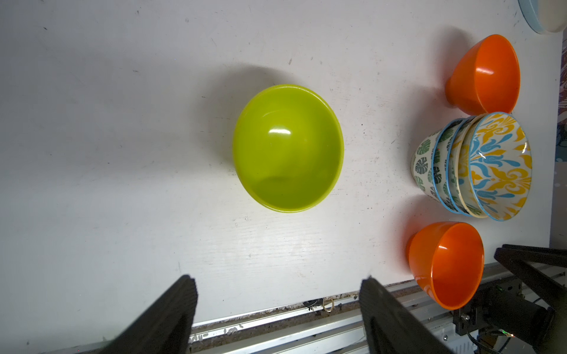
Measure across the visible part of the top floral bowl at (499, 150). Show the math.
Actual size: about 12.3 cm
Edge pixels: (500, 112), (500, 220)
Size in the image = 220 - 112 = 108 px
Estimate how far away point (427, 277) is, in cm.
25.7
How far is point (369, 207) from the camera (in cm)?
28.8
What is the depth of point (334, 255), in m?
0.272
